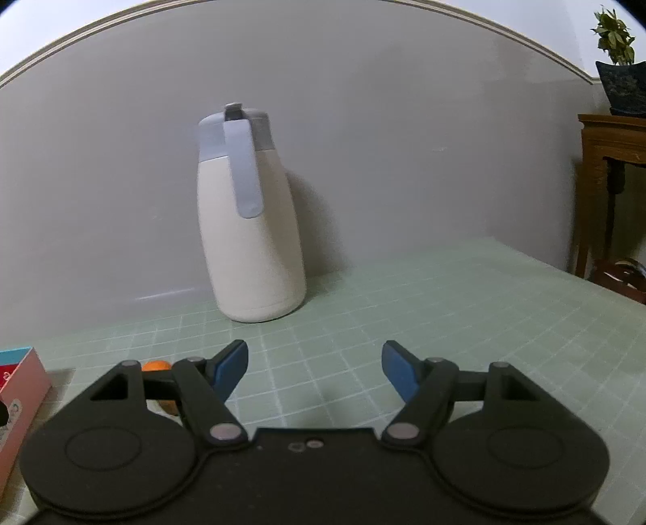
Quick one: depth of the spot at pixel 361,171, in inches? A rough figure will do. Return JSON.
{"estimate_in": 19}
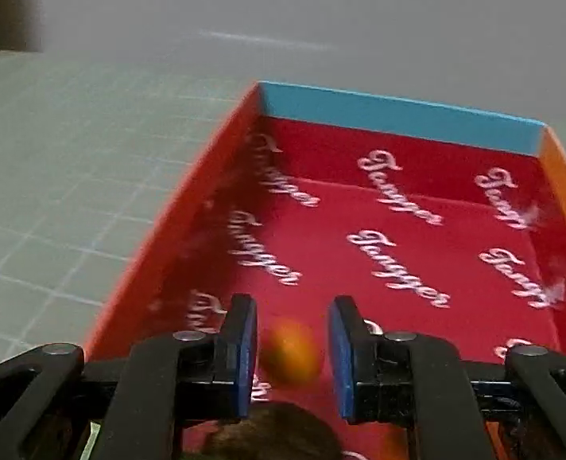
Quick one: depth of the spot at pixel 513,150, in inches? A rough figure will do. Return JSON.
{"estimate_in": 12}
